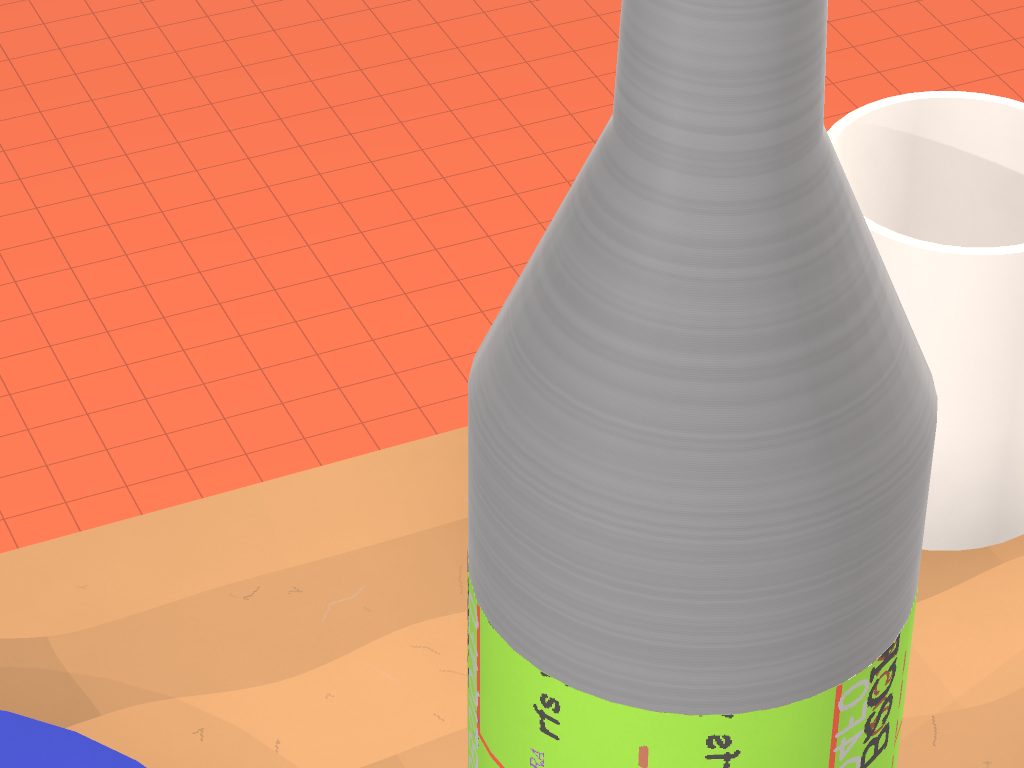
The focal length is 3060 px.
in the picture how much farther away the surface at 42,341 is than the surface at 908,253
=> Roughly 63.8 inches.
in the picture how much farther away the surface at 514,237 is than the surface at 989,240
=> Roughly 65.5 inches.
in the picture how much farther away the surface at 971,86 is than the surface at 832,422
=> Roughly 84.6 inches.
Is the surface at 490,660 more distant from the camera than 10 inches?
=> Yes.
